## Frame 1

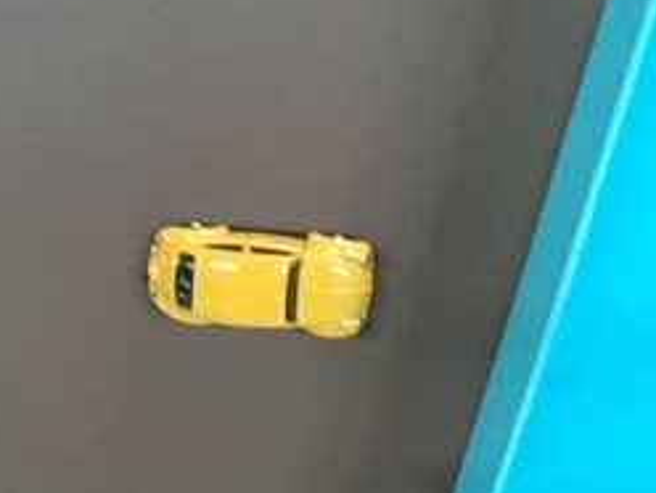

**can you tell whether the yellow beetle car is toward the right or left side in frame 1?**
left

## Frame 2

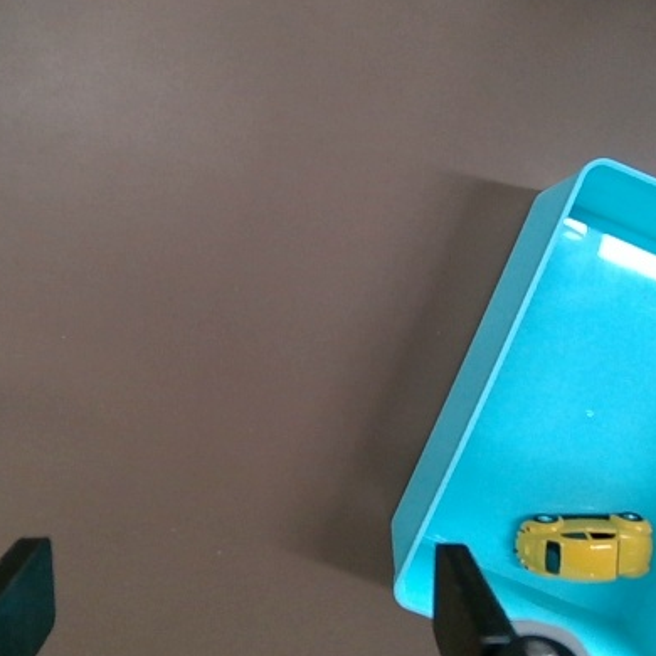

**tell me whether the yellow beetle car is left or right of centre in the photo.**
right

